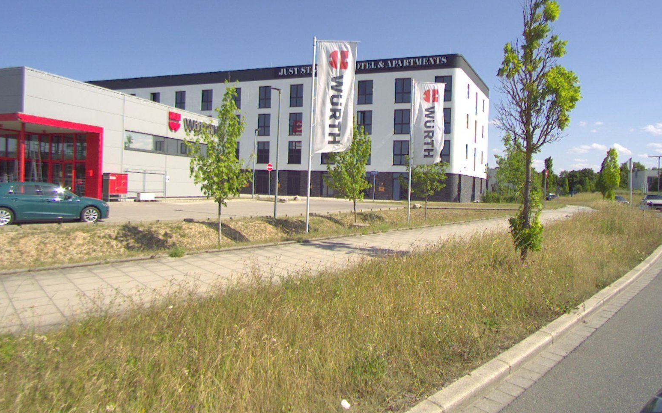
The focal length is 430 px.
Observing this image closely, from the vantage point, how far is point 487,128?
54879 millimetres

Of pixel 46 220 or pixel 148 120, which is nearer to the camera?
pixel 46 220

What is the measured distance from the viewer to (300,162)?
48288mm

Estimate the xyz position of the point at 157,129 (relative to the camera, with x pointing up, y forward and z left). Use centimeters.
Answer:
(522, 2968, 1228)

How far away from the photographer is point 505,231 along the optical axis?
9.37 meters

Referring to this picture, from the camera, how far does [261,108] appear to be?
163ft

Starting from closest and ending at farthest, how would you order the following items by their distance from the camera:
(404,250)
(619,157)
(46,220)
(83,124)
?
1. (404,250)
2. (46,220)
3. (83,124)
4. (619,157)

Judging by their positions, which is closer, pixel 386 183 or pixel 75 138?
pixel 75 138

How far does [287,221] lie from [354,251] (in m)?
11.4

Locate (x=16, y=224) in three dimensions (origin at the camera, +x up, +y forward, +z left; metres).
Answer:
(-0.58, 14.31, 10.65)

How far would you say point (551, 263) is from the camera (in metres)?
7.57

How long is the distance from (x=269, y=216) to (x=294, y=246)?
1145 centimetres

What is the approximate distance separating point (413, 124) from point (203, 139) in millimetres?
11092

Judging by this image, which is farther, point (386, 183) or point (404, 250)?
point (386, 183)

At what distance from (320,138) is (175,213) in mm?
8923

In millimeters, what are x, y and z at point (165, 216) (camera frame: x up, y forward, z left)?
(-423, 18968, 7417)

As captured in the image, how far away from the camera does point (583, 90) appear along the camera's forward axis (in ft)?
24.3

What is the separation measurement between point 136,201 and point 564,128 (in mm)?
25450

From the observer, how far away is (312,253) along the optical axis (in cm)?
827

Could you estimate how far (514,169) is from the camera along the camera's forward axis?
4676 centimetres

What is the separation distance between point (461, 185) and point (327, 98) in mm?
31895

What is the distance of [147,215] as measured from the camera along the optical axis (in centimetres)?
1894

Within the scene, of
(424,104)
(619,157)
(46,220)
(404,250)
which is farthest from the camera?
(619,157)
